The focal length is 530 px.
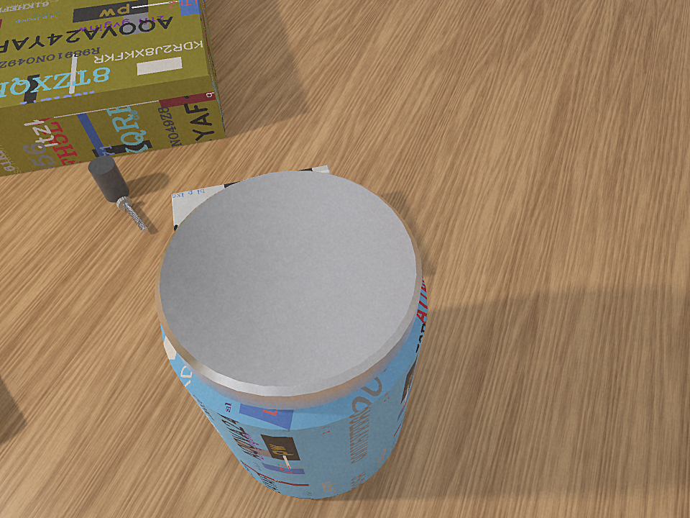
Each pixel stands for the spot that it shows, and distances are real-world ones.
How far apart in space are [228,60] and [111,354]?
0.262 m

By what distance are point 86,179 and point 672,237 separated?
38.4 cm

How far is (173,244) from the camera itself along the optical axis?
168 mm

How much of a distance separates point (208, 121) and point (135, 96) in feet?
0.163

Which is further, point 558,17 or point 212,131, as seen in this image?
point 558,17

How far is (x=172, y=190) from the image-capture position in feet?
1.173

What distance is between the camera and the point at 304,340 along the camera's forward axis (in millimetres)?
149

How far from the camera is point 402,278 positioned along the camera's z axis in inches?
6.29

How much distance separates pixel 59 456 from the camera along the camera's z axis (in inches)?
10.26

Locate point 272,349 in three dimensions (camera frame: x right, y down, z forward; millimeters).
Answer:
(-20, 25, 147)

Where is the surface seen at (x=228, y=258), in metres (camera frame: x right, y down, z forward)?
(-0.036, 0.000, 0.165)

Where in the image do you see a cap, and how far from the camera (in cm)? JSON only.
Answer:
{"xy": [108, 178], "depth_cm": 33.5}

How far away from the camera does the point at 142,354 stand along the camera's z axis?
0.290m

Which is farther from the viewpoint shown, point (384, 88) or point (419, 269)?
point (384, 88)

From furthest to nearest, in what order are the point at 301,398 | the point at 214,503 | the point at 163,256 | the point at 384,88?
the point at 384,88
the point at 214,503
the point at 163,256
the point at 301,398

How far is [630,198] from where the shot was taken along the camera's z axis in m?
0.347

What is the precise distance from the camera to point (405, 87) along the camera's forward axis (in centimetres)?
41.4

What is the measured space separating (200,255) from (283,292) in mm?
30
